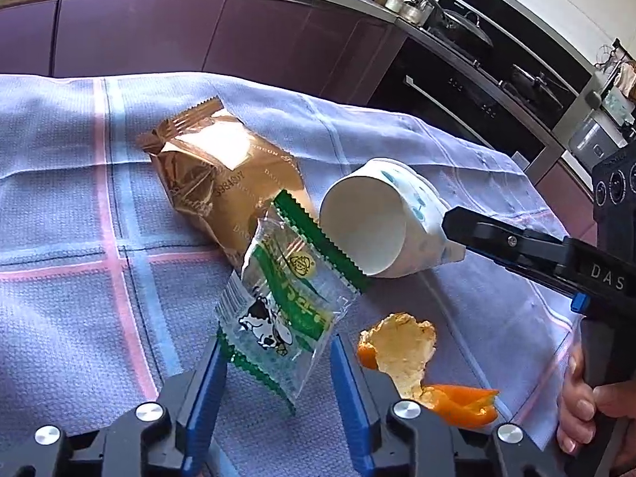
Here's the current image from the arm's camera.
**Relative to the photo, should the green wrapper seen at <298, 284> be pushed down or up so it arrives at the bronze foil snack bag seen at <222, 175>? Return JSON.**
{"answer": "up"}

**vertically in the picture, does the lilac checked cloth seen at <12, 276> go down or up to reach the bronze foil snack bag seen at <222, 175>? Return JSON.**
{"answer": "up"}

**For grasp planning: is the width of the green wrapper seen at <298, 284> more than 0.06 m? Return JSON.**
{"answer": false}

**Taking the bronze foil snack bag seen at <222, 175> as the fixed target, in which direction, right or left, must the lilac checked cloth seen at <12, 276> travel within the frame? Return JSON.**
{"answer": "right"}

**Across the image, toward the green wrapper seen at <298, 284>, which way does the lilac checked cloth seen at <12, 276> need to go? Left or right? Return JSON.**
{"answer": "right"}

